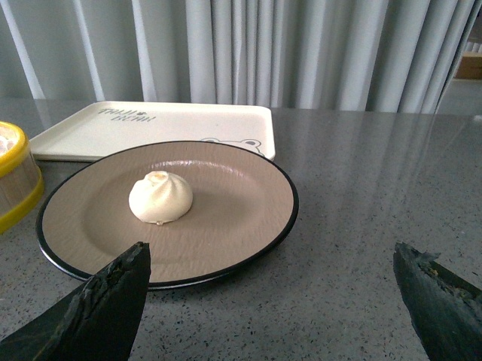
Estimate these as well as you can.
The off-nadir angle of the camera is 61 degrees.
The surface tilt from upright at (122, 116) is 89 degrees.
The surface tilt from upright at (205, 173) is 64 degrees.
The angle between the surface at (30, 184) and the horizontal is 89 degrees.
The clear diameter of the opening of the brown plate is 8 in.
